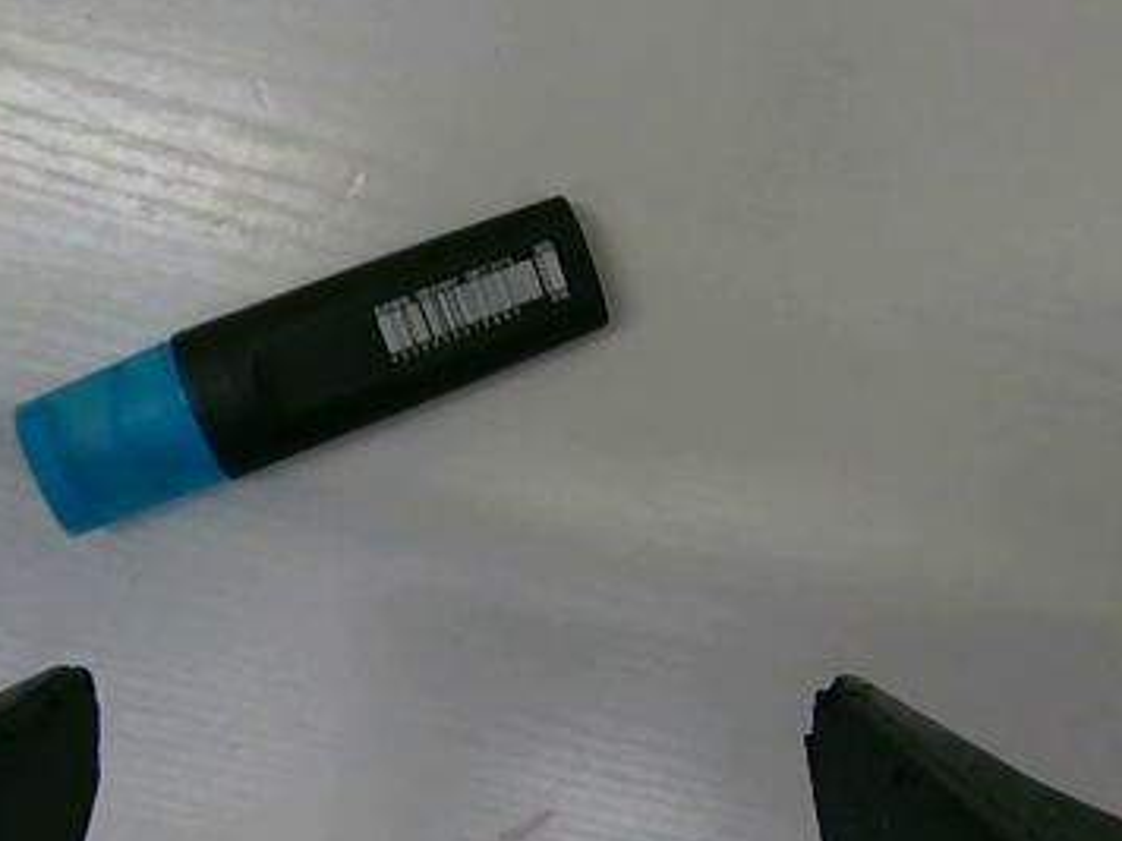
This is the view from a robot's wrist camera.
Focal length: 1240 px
<question>need width of the blue-capped highlighter
In cm, please.</question>
<answer>2.5</answer>
<question>Work out how far the blue-capped highlighter is from the camera's viewpoint. In cm, please.</question>
<answer>21.3</answer>
<question>Roughly how long would you say the blue-capped highlighter is (cm)?</question>
<answer>10.4</answer>
